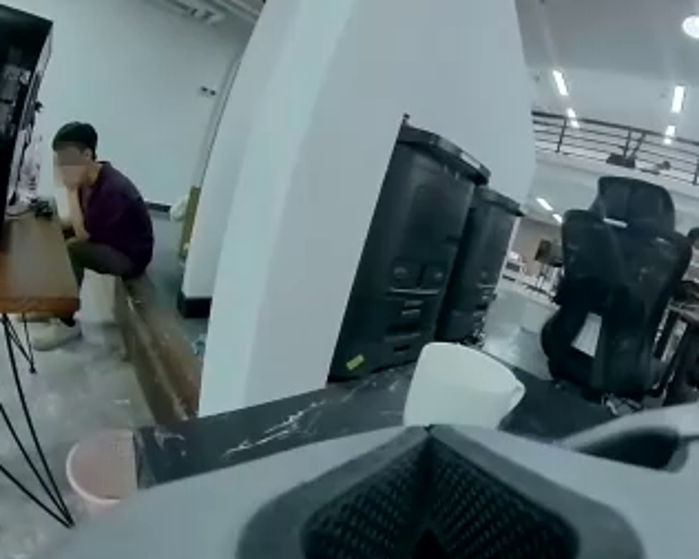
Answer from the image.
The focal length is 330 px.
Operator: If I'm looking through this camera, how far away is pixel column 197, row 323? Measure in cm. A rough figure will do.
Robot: About 157 centimetres
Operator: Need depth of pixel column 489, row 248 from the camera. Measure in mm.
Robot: About 1785 millimetres
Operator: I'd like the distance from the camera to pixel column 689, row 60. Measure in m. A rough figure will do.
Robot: About 2.88 metres
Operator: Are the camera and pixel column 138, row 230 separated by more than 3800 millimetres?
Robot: No
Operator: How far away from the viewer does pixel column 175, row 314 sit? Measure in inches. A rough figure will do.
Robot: About 63 inches
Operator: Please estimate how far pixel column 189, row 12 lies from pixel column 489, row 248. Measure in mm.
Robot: About 3735 millimetres
